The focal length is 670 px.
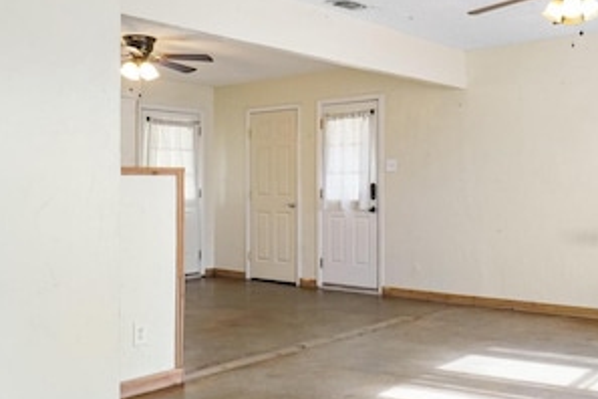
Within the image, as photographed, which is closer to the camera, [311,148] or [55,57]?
[55,57]

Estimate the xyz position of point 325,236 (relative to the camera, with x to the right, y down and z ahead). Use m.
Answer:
(0.34, 0.45, 8.15)

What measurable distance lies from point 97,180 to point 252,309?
4029 millimetres

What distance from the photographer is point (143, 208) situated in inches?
169

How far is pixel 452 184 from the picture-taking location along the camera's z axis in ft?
22.8

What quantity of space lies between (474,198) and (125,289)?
3.85 metres

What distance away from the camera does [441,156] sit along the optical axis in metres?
7.03

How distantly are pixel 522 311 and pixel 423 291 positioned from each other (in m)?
1.20

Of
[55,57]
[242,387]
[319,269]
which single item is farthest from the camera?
[319,269]

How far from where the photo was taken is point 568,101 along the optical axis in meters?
5.99

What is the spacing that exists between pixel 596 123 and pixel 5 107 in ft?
16.1

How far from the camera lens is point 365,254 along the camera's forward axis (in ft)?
25.4

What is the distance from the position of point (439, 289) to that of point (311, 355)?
8.50 ft

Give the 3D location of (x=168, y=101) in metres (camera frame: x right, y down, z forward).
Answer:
(-1.62, -1.25, 8.96)

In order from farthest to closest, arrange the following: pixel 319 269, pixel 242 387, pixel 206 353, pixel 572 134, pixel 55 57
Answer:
pixel 319 269 > pixel 572 134 > pixel 206 353 > pixel 242 387 > pixel 55 57

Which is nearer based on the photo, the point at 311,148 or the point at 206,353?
the point at 206,353

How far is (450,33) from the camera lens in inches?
236

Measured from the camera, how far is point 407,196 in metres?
7.33

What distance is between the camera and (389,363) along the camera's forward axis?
462 centimetres

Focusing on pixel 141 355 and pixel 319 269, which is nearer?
pixel 141 355

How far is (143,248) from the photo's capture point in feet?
14.0

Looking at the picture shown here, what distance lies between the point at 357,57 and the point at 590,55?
2.20 m

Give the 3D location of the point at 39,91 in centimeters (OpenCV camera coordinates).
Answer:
(-99, -42, 282)
